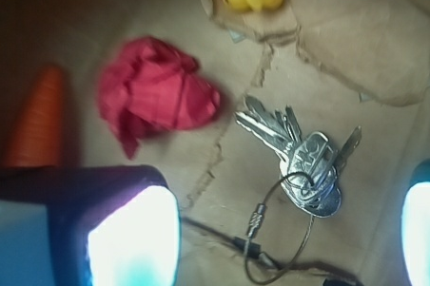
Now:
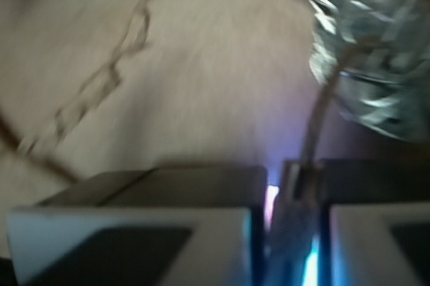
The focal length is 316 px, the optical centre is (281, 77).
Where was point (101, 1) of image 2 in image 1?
[198, 143]
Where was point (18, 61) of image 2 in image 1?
[164, 176]
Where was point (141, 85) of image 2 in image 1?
[222, 177]
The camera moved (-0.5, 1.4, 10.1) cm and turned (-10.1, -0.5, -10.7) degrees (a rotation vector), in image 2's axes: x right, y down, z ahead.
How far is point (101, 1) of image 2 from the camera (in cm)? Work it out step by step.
Match in image 1: (198, 143)
Lens distortion: too large to triangulate
Depth ~ 7.0 cm
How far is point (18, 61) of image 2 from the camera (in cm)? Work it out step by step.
Match in image 1: (164, 176)
Lens distortion: too large to triangulate
Depth ~ 6.8 cm
